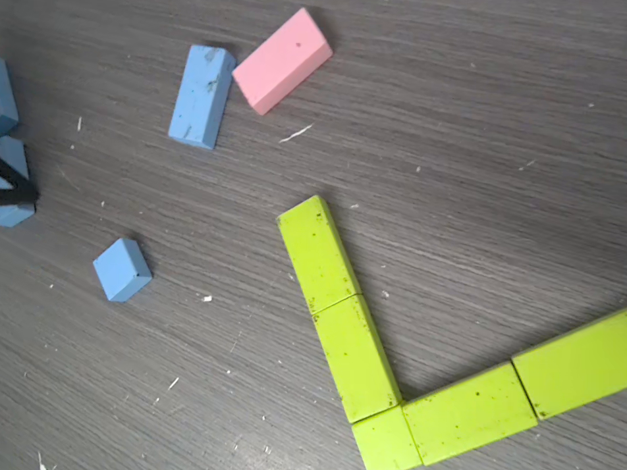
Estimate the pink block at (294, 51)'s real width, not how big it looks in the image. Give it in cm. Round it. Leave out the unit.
3

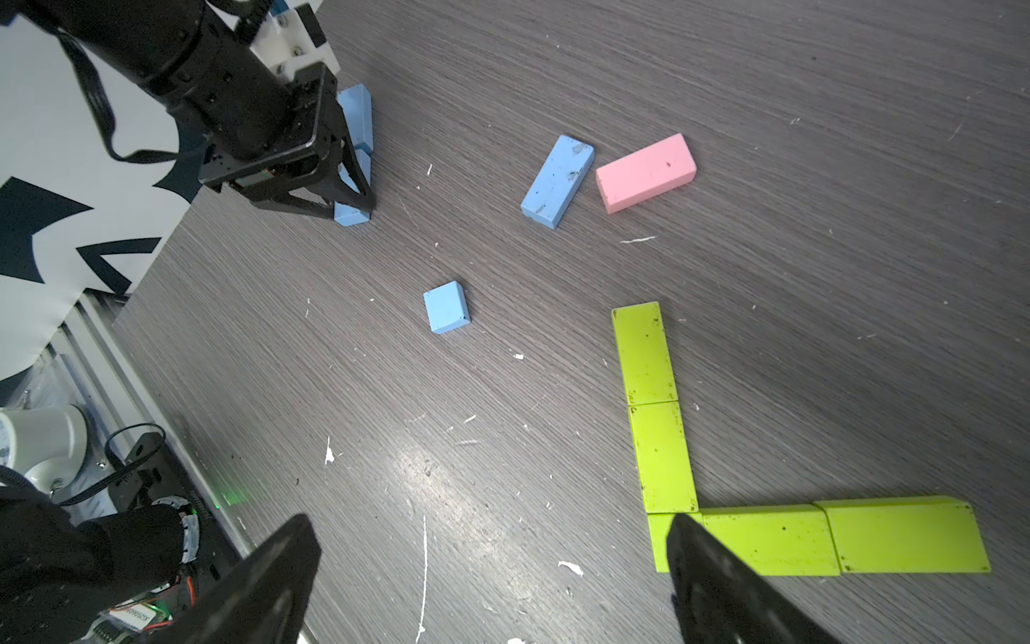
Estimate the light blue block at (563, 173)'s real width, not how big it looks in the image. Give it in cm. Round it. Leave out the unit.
3

